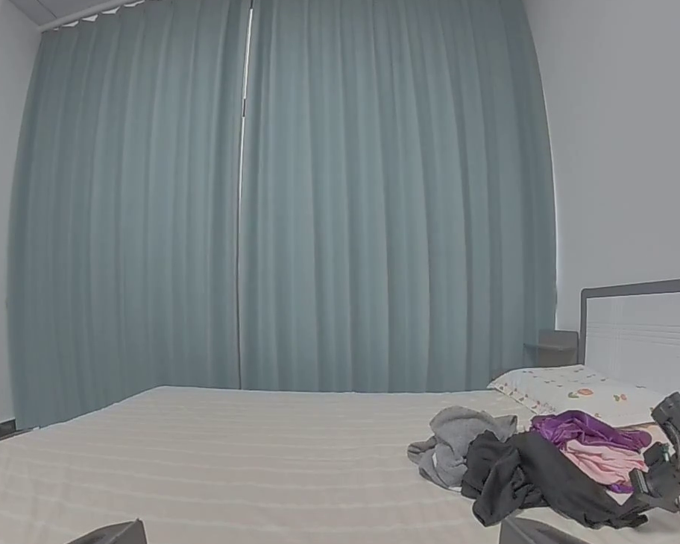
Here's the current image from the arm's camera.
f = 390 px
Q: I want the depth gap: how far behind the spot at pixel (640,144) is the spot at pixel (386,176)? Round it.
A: Around 0.8 m deeper.
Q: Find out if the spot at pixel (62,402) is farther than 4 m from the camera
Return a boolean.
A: False
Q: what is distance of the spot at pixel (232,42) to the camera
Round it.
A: I'd estimate 2.1 m.
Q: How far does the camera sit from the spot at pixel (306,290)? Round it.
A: 2.0 m.
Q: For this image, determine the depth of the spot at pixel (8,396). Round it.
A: The depth is 1.9 m.
